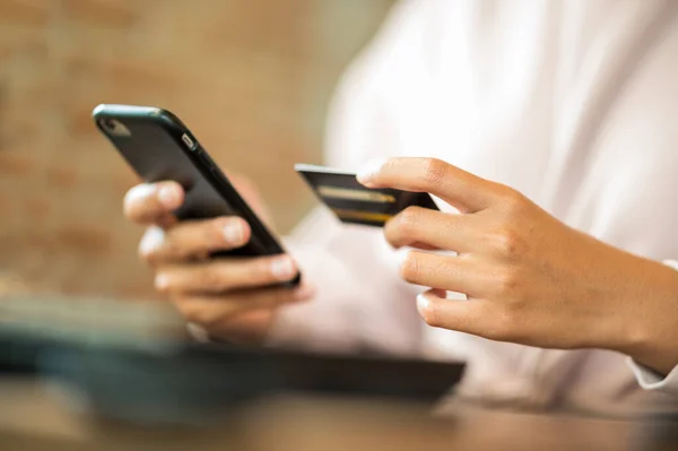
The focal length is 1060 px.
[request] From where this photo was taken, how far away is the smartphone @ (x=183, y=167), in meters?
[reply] Depth: 0.551 m.
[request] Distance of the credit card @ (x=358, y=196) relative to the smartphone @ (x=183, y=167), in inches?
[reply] Close to 3.7 in.
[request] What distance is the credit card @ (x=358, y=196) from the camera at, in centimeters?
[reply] Looks like 53.4 cm.
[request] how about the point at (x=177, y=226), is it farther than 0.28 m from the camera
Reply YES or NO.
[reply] YES
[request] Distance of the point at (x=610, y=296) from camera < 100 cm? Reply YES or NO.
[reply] YES
